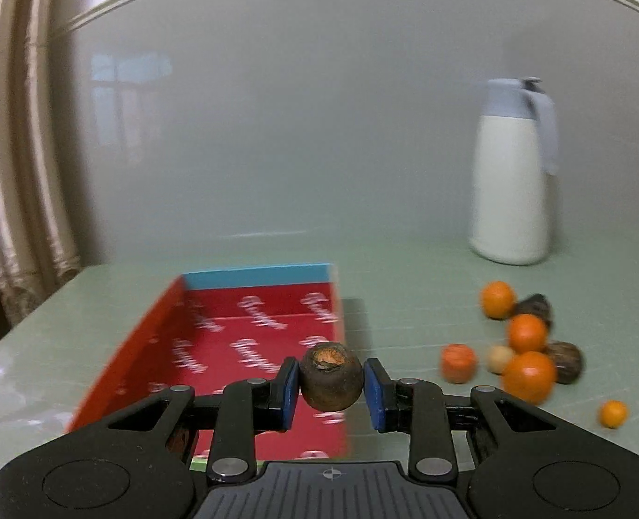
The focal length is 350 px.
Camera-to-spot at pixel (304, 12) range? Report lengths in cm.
It's roughly 46.4 centimetres from the lens.
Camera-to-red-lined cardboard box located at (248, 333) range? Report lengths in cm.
It's roughly 34.4 centimetres from the lens.
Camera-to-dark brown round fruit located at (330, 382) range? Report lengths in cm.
It's roughly 12.4 centimetres from the lens.
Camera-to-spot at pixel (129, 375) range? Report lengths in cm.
It's roughly 23.3 centimetres from the lens.
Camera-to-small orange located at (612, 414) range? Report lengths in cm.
It's roughly 16.6 centimetres from the lens.
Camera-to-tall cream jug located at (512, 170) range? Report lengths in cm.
It's roughly 40.4 centimetres from the lens.
